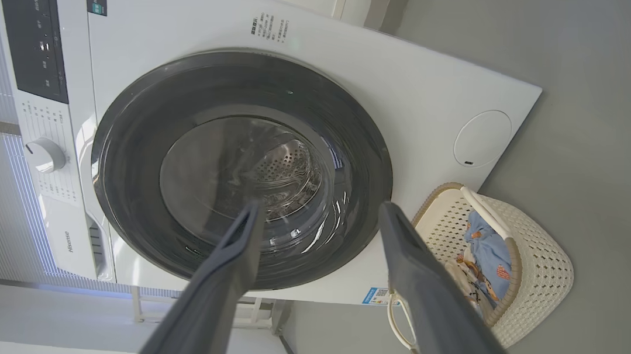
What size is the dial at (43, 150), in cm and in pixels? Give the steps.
Real span: about 5.2 cm
Edge pixels: (39, 138), (51, 172)
Apparent span = sqrt((51 - 39)^2 + (172 - 138)^2) = 36 px
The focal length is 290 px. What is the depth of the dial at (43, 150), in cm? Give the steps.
Distance from the camera = focal length * real span / apparent span = 290 * 5.2 / 36 = 41.9 cm
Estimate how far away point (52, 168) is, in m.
0.425
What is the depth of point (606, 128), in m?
0.375
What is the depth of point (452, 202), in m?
0.509
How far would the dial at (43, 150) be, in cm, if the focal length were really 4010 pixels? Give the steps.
Distance from the camera = focal length * real span / apparent span = 4010 * 5.2 / 36 = 579.2 cm
